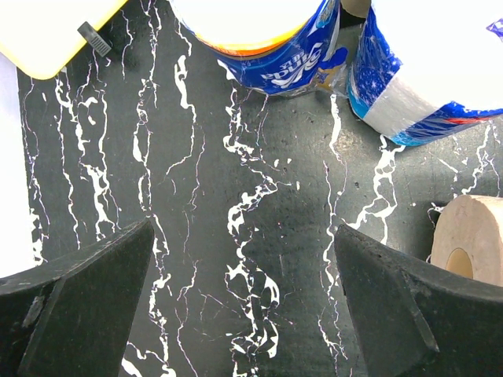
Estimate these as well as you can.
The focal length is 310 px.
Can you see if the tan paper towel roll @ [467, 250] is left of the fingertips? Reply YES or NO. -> NO
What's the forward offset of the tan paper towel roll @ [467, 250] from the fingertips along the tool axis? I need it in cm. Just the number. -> 1.7
